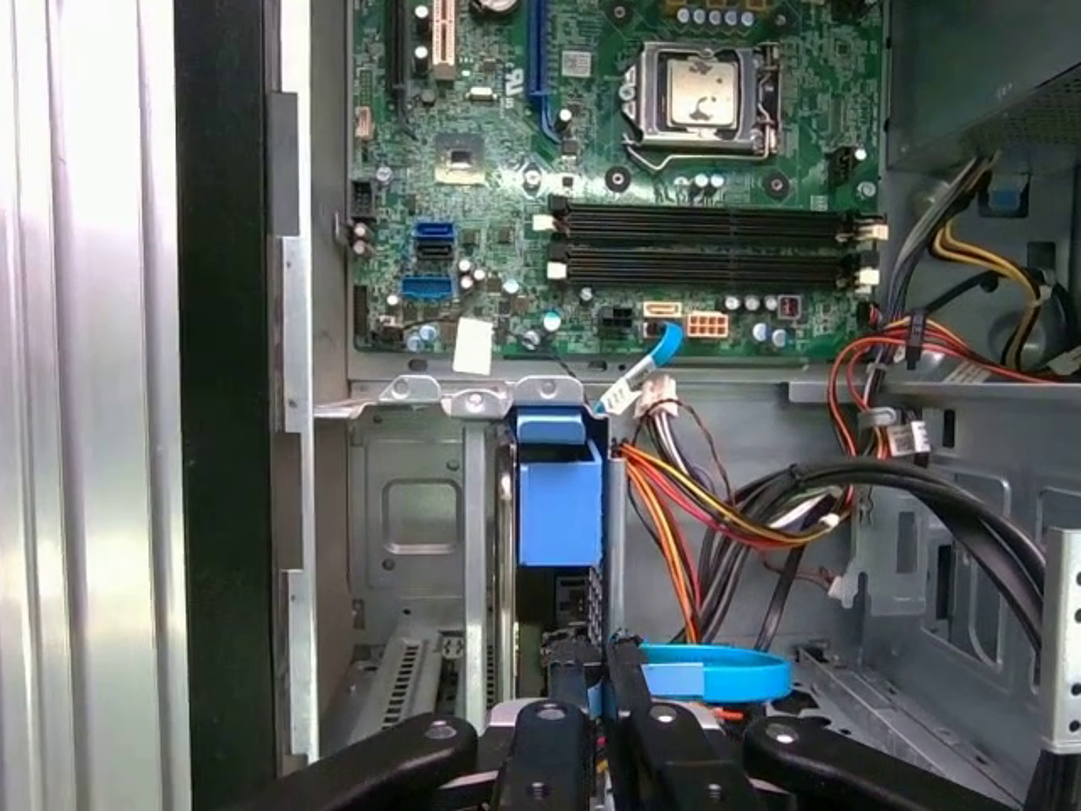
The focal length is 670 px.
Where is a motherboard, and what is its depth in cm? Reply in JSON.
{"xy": [586, 173], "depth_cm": 30.8}
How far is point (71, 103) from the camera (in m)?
0.31
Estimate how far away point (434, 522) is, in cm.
32.4
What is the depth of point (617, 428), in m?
0.32
